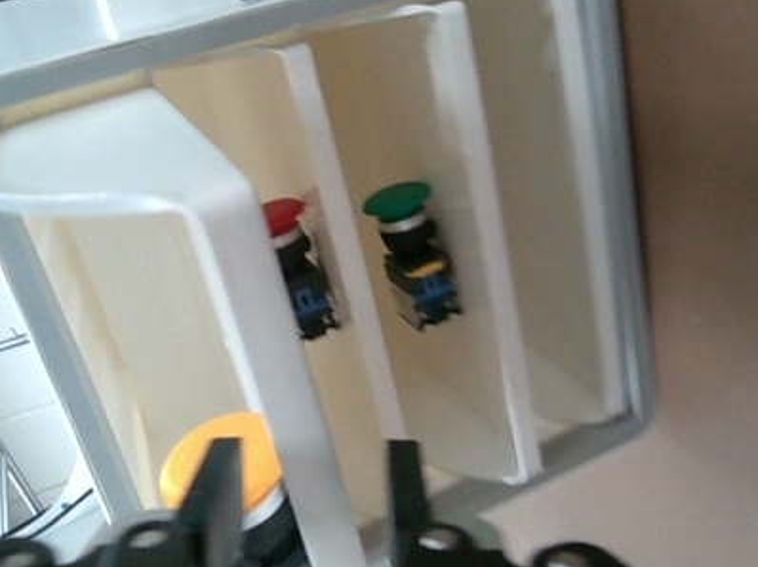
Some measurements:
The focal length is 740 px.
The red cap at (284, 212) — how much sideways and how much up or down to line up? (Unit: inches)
1.1 inches left, 2.0 inches up

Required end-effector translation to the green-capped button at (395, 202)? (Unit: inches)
1.2 inches right, 2.2 inches up, 9.7 inches forward

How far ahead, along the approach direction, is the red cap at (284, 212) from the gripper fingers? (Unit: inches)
about 9.5 inches

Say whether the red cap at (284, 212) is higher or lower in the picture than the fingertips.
higher

